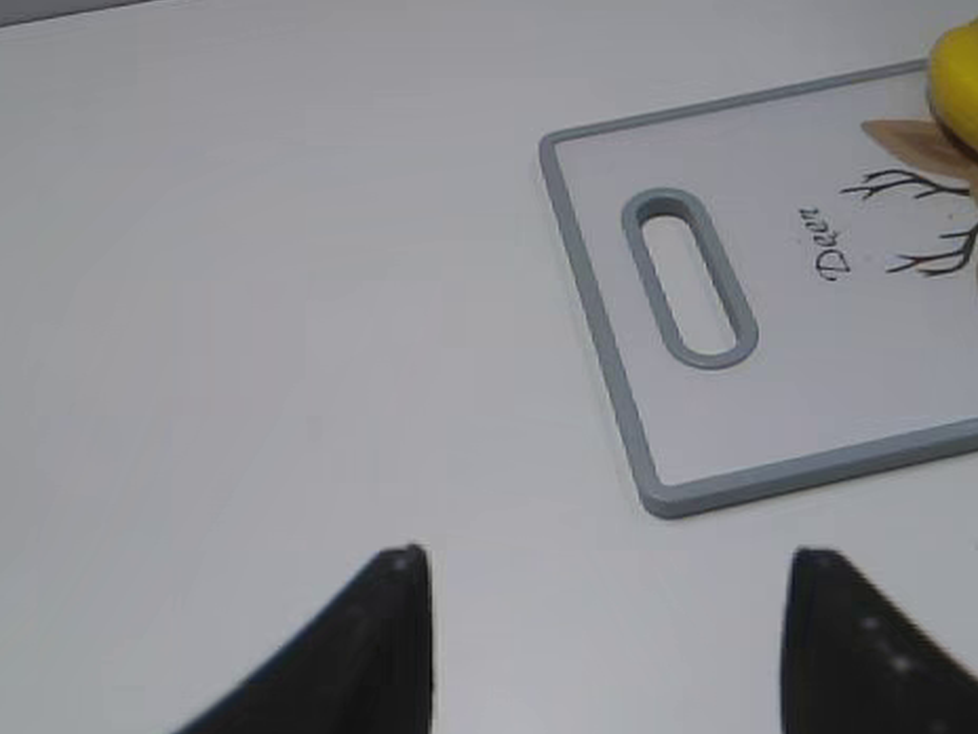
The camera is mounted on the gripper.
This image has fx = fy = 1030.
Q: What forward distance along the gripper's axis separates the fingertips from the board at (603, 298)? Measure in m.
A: The forward distance from the fingertips along the gripper's pointing direction to the board at (603, 298) is 0.325m.
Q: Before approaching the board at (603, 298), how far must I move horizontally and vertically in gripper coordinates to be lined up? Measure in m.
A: The in-plane displacement from the gripper axis to the board at (603, 298) amounts to 0.003m right and 0.063m down.
